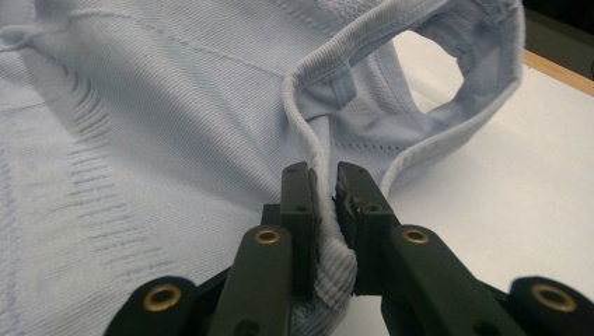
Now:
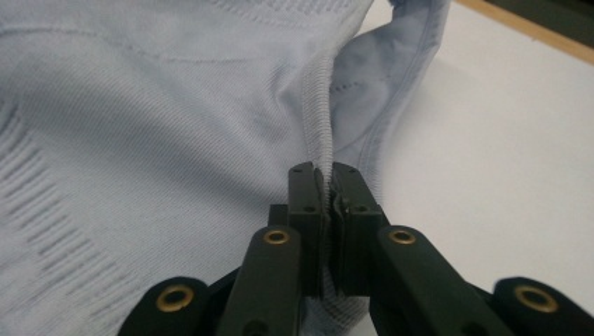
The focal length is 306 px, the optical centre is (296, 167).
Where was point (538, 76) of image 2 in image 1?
[537, 103]
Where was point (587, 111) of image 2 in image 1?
[583, 137]
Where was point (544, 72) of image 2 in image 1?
[542, 99]
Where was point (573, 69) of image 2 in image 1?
[567, 96]
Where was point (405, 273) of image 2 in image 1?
on the gripper
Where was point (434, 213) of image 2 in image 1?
[453, 235]
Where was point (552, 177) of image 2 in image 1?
[556, 200]
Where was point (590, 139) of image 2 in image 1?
[587, 164]
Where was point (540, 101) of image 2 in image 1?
[540, 127]
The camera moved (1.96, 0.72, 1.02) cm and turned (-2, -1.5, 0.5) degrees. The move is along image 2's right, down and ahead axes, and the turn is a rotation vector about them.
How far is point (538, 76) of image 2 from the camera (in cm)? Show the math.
In image 1: (537, 103)
Lens distortion: small
With the camera's turn undone = (537, 103) rotated by (2, 1.5, -0.5) degrees = (552, 88)
Parallax in x = 552 − 538 = 14 px
Pixels from centre = 552 − 296 = 256 px
Depth = (focal length × move right − pixels from centre × move ahead) ÷ parallax = (306 × 1.96 − 256 × 1.02) ÷ 14 = (599.76 − 261.12) ÷ 14 = 338.64 ÷ 14 = 24.2 cm
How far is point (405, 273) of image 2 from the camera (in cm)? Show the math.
In image 1: it moves with the camera, so can't triangulate
Estimated depth ≈ 5.8 cm
